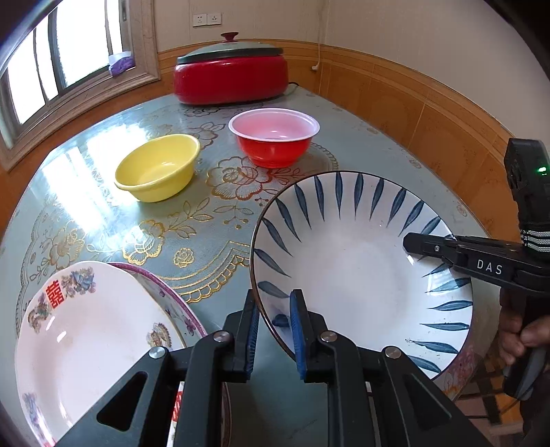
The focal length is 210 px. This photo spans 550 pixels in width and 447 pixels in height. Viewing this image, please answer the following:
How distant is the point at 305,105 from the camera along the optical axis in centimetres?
44.8

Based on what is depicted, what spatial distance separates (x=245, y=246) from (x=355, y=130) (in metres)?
0.35

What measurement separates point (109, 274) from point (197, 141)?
7.36 inches

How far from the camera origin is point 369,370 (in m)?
0.06

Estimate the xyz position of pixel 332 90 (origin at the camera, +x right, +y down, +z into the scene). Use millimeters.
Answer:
(420, -1078, 1194)

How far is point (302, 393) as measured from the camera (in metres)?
0.13

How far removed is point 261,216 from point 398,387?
12.5 centimetres

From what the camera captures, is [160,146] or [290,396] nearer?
[290,396]

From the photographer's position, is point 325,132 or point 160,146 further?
point 325,132

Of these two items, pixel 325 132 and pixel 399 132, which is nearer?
pixel 325 132

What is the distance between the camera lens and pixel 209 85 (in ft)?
1.22

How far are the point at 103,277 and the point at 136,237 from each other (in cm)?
8.9

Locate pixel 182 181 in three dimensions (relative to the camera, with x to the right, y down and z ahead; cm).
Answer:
(-10.4, -6.7, 21.9)

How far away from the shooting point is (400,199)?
0.17 meters

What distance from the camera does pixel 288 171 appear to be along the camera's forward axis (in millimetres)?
270

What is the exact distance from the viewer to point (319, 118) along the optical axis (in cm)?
39.3

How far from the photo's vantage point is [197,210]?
223mm

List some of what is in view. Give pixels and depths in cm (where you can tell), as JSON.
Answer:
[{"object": "red bowl", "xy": [274, 136]}, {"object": "red lidded cooker", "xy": [230, 74], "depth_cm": 35.9}, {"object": "blue-leaf plate", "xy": [361, 275], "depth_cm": 17.5}, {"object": "yellow bowl", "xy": [158, 167], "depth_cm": 25.8}]
